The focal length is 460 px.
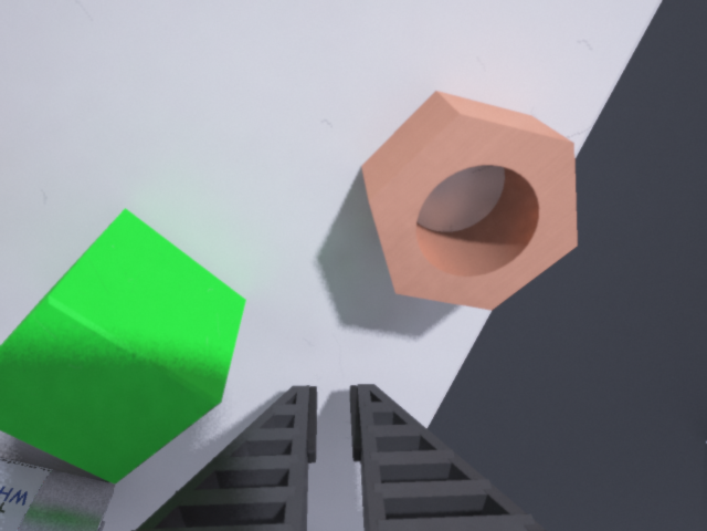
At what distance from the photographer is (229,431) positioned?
14.9 cm

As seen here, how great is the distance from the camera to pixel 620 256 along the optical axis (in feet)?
3.338

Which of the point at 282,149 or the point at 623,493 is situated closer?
the point at 282,149

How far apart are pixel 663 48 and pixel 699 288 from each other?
1.895ft

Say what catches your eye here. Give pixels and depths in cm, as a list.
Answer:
- nut (497, 238): 10.4 cm
- cube (119, 353): 8.3 cm

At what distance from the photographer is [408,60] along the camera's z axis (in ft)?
0.308

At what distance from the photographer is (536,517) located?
5.075 feet

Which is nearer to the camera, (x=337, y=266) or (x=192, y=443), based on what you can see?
(x=337, y=266)

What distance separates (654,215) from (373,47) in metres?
1.078

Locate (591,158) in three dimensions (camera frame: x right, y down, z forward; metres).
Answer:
(0.460, -0.206, 0.896)

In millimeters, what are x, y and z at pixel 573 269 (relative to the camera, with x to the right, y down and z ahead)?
(490, 9, 1029)

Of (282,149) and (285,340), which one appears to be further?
(285,340)

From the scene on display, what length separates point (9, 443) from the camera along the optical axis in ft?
0.478

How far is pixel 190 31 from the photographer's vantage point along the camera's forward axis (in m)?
0.089

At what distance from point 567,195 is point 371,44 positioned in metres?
0.048

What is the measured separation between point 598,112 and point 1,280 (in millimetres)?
147

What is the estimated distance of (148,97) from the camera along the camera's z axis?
9.5cm

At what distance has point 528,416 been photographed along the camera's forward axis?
50.36 inches
